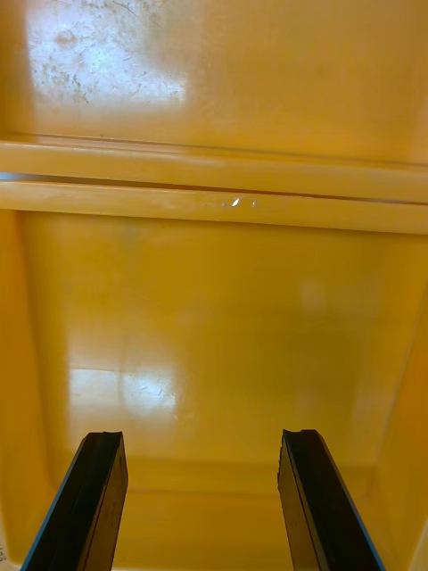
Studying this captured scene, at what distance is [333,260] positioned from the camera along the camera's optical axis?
255 millimetres

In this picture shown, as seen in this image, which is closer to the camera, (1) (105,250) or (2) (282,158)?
(2) (282,158)

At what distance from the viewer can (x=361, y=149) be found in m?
0.230

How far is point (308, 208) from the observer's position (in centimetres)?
17.9

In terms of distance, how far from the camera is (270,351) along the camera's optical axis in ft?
0.918

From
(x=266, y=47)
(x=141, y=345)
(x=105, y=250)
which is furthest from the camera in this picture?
(x=141, y=345)

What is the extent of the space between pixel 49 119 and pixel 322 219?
0.596 feet

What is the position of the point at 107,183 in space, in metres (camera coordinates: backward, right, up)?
(-0.177, -0.049, 0.047)

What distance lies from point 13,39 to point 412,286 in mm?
315

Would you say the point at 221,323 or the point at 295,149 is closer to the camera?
the point at 295,149

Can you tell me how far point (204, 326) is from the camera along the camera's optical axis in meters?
0.272

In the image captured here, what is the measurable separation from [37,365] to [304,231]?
23.4 cm

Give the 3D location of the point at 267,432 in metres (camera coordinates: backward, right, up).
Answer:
(-0.307, 0.055, -0.137)

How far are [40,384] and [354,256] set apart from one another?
0.269 meters

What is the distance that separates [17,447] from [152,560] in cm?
14.4

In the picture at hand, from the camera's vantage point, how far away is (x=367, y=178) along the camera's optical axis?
17.4 centimetres

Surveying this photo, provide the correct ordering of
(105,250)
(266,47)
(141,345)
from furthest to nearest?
(141,345), (105,250), (266,47)

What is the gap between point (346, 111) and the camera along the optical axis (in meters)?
0.223

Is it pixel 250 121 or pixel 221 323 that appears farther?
pixel 221 323

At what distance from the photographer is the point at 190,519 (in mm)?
311

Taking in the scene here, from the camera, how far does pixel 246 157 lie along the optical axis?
0.709ft

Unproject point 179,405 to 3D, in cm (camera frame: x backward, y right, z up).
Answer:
(-29.7, -2.2, -10.9)

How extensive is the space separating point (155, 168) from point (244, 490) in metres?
0.305
